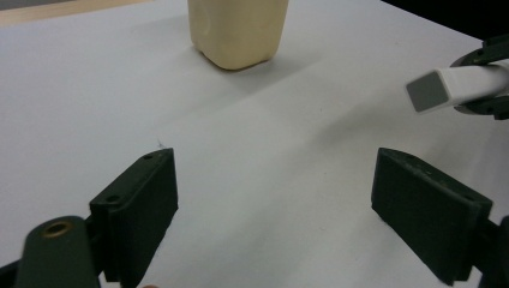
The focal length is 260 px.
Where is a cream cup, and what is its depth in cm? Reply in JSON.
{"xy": [238, 29], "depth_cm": 24.1}
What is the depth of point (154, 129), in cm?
21.5
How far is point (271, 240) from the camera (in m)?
0.17
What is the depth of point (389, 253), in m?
0.17
